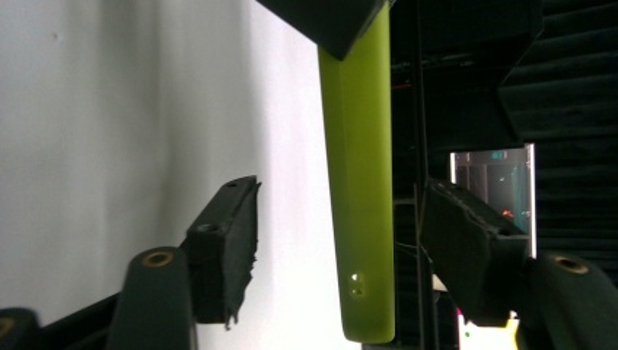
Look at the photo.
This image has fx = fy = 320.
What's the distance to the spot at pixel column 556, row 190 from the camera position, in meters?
1.650 m

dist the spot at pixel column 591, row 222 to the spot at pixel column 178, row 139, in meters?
2.137 m

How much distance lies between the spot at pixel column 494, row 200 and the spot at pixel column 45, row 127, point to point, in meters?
1.361 m

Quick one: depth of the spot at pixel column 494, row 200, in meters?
1.197 m

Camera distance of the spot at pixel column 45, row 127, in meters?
0.088 m

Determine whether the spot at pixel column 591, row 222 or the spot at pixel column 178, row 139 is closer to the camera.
The spot at pixel column 178, row 139

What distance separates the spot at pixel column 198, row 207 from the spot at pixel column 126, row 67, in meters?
0.063 m

